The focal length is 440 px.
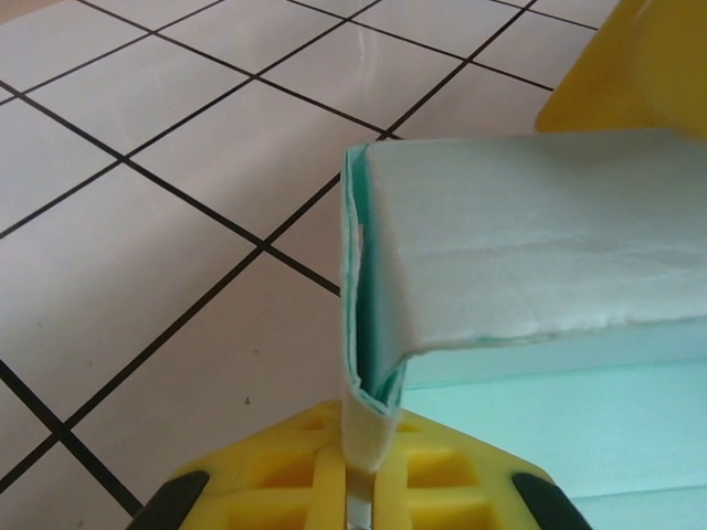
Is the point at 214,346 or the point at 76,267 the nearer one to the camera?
the point at 214,346

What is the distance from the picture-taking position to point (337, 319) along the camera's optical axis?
0.171 meters

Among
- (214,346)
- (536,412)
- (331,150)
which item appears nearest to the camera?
(536,412)

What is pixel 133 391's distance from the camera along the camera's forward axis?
153 mm

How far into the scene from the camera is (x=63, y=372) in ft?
0.516

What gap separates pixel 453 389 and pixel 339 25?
28.3 centimetres

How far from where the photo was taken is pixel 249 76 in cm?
27.7

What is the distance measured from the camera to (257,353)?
16.2 cm

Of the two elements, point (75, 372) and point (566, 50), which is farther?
point (566, 50)

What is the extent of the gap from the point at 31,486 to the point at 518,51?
1.144 ft

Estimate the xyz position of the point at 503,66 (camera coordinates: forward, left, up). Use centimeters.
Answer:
(28.7, -10.0, 13.3)

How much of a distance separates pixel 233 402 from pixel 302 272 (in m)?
0.060

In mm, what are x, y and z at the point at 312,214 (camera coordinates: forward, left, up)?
(205, 18, 25)

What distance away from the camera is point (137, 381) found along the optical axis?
15.5 centimetres

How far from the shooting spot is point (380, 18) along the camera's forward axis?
1.080ft

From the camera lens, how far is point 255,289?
0.179m

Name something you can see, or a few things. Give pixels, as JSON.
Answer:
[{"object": "paper box", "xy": [530, 243]}]

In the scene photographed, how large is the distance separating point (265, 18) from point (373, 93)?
128mm
